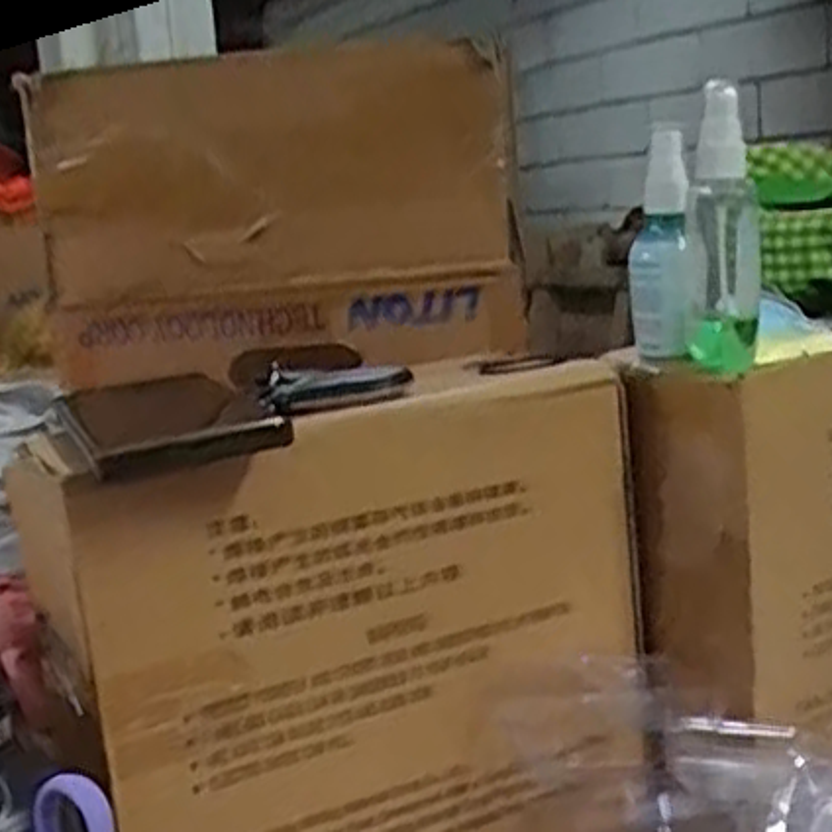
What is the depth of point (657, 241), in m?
0.59
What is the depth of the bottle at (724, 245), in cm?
56.8
